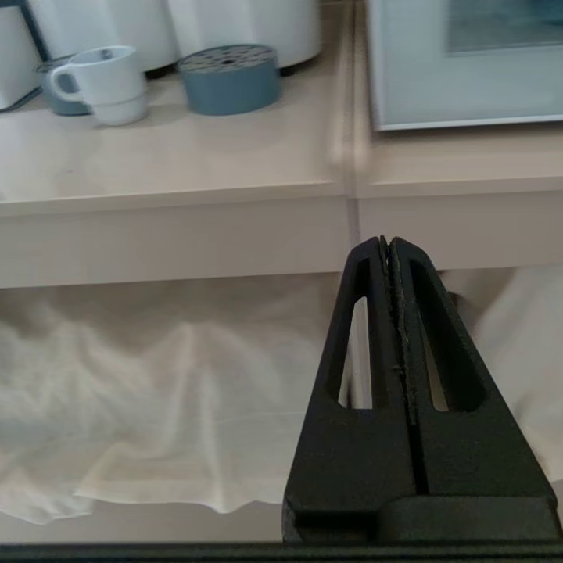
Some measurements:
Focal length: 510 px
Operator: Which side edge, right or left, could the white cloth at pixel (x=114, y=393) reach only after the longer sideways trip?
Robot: right
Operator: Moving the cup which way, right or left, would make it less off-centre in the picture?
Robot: right
